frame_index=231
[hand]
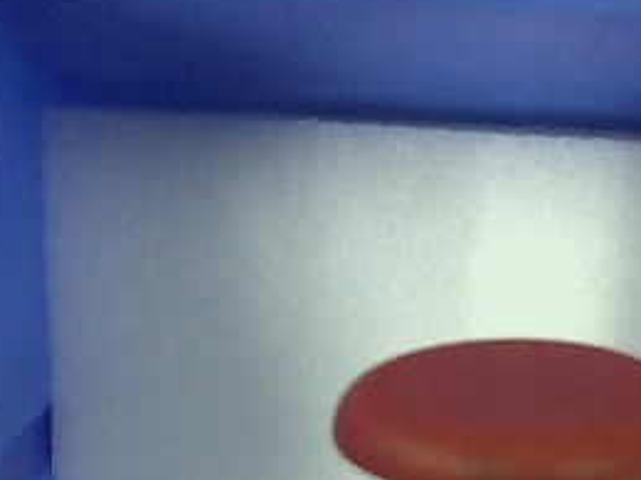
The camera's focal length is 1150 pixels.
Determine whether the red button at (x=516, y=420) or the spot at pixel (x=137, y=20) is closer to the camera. The red button at (x=516, y=420), it seems.
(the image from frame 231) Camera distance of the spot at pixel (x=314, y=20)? 6.5 in or so.
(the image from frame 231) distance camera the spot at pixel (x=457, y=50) I'd say 6.7 in.
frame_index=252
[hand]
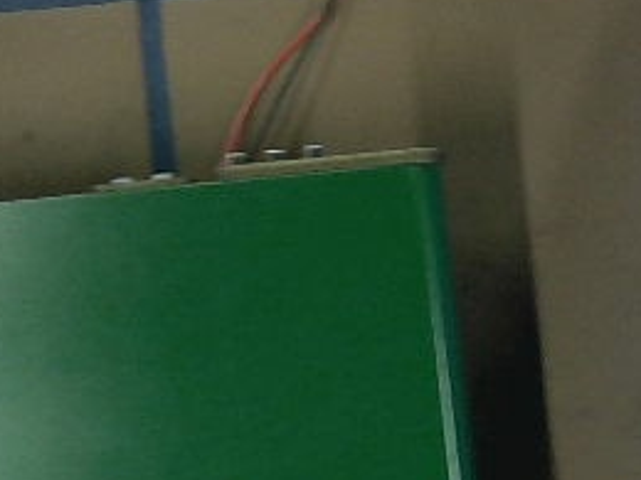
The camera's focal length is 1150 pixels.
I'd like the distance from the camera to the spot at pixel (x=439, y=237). 16.4 in or so.
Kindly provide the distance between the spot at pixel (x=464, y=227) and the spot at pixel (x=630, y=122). Close to 3.2 in.
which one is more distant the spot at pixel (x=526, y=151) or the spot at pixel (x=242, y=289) The more distant is the spot at pixel (x=526, y=151).
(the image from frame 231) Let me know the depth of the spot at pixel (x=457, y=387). Around 5.5 in.
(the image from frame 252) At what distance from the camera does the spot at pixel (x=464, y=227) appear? Maybe 19.0 in.
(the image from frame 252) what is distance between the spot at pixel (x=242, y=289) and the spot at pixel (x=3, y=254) I'd say 3.4 in.
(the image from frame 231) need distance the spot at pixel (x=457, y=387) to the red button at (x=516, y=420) My estimate is 0.5 in.
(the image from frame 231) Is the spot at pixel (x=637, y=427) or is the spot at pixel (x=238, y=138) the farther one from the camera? Probably the spot at pixel (x=238, y=138).
